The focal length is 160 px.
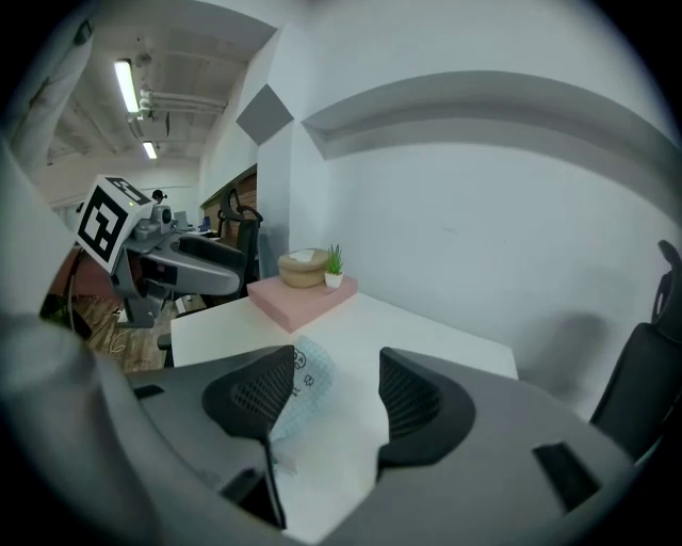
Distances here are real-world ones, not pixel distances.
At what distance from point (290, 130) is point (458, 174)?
2.226 ft

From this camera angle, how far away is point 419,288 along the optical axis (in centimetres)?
54.1

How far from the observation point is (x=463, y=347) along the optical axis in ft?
1.103

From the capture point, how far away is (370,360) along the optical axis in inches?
12.30

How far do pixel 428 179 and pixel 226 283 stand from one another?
0.584m

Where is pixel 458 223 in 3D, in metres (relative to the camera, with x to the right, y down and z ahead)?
(0.363, -0.139, 0.415)

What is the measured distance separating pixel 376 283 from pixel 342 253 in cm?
21.3

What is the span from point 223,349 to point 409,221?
2.127 ft

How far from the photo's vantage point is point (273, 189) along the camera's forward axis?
716 mm

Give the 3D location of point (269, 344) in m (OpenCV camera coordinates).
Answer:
(-0.161, 0.175, 0.333)

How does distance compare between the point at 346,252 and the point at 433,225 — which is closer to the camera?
the point at 433,225

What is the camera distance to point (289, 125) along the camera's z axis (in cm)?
55.6

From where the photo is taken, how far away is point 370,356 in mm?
324

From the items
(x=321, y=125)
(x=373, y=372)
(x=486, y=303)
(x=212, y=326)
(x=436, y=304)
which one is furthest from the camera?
(x=321, y=125)

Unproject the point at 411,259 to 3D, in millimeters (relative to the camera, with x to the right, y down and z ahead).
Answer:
(256, -33, 540)

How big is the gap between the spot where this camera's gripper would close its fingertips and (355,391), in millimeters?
216

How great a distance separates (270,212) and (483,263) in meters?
0.921

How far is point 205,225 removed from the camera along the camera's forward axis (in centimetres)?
273.3

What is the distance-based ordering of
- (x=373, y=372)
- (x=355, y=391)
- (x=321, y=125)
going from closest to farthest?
(x=355, y=391)
(x=373, y=372)
(x=321, y=125)

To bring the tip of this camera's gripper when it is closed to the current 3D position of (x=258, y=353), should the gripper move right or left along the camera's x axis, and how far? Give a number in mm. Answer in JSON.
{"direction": "left", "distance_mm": 41}

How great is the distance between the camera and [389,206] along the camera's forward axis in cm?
55.0

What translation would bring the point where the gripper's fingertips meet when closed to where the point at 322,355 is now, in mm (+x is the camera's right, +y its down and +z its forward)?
(-20, 88, 136)

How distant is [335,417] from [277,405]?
19.2cm

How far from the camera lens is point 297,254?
0.535m

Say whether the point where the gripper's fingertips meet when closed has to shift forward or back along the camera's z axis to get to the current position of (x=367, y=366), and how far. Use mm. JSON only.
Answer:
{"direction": "forward", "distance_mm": 193}

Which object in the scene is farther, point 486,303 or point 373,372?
point 486,303

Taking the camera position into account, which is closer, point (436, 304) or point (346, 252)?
point (436, 304)
